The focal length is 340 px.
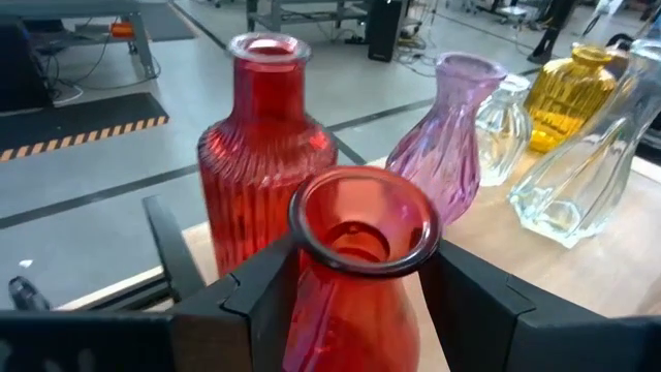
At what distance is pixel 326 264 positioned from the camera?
83 mm

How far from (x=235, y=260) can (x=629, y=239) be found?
0.28 metres

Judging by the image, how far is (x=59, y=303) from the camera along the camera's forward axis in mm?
1150

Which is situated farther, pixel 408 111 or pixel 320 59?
pixel 320 59

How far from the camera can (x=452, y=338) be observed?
0.08 meters

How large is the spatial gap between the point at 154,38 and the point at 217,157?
3597 millimetres

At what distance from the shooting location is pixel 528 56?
12.044 ft

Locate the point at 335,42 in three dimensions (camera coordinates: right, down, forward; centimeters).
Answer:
(2.7, -156.2, 356.7)

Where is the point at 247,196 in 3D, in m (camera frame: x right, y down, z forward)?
(-0.032, 0.003, 0.127)

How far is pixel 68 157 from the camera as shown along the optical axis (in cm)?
173.0

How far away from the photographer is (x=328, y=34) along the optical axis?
371.1 cm

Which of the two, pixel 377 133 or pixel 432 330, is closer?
pixel 432 330

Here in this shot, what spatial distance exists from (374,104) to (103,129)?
1.81 metres

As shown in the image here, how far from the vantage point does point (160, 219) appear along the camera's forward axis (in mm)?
174

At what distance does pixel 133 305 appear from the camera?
0.31 metres

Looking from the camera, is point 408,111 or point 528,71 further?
point 528,71

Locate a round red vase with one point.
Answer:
(355, 257)

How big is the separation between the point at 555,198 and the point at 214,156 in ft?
0.74
